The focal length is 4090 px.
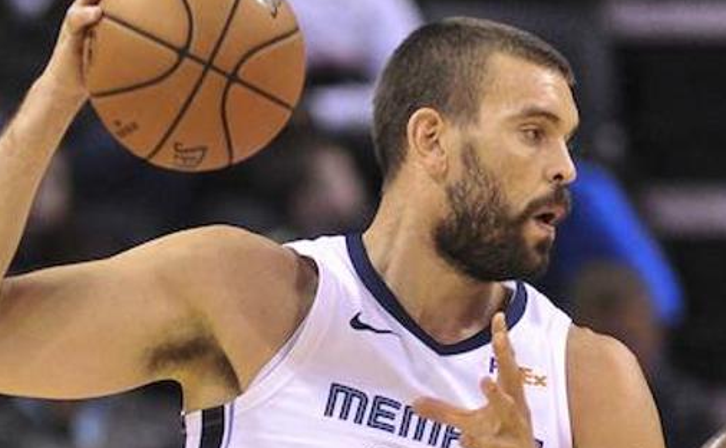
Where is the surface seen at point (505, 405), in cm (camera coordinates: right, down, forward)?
(29, 36, 818)

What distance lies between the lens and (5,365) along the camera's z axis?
8.74 meters

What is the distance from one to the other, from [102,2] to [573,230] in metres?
9.23

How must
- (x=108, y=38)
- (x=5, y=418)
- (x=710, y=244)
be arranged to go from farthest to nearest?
(x=710, y=244), (x=5, y=418), (x=108, y=38)

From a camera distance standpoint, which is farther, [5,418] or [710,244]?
[710,244]

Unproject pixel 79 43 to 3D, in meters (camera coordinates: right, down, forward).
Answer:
(-0.60, -0.38, 8.69)

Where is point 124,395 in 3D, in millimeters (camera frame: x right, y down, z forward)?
(-936, 672, 16018)

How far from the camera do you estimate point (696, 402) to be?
1648cm

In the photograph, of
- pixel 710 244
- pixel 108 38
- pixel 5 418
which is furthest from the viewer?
pixel 710 244

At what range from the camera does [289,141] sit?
17.1 m

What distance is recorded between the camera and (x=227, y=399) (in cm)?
899

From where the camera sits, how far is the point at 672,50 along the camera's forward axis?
21.2m

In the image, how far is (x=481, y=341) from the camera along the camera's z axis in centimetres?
927

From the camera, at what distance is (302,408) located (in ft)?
29.2

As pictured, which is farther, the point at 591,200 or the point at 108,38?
the point at 591,200

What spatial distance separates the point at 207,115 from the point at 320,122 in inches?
339

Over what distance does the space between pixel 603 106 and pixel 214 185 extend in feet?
8.25

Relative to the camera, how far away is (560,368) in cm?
927

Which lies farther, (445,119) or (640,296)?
(640,296)

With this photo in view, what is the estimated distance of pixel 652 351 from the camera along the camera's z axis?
16.6 metres

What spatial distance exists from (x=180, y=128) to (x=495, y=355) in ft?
3.92

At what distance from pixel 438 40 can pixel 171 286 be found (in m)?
1.02

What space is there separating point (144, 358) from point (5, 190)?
0.67 m
